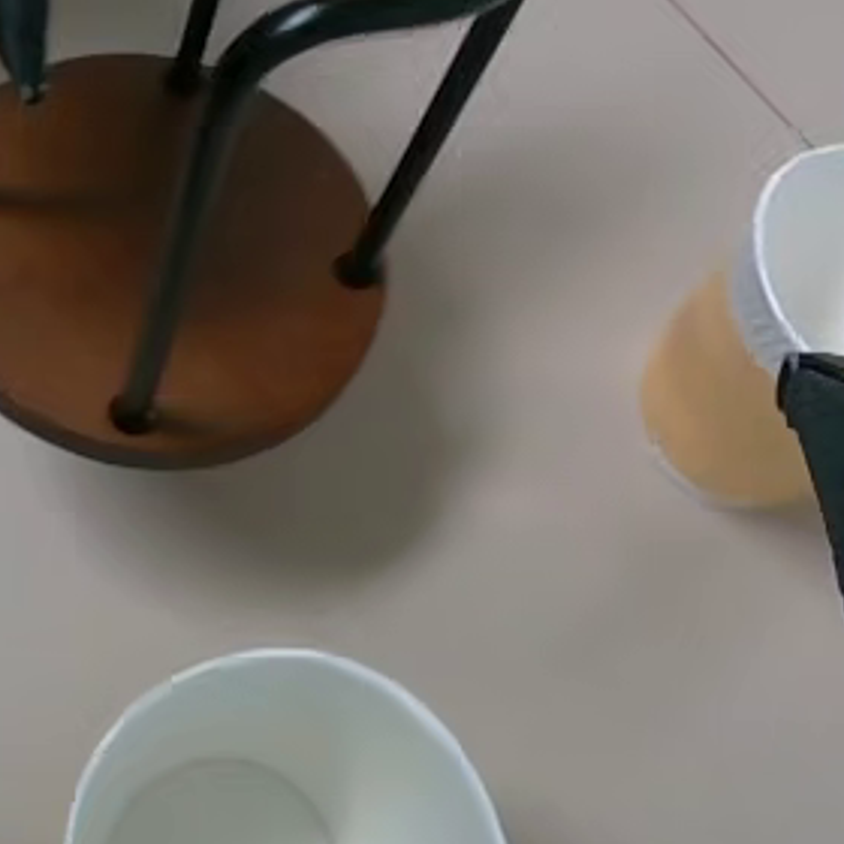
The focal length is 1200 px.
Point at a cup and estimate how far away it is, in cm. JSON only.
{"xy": [284, 830], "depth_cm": 26.0}
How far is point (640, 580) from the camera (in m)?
0.312
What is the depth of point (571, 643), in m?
0.300
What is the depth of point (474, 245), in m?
0.346
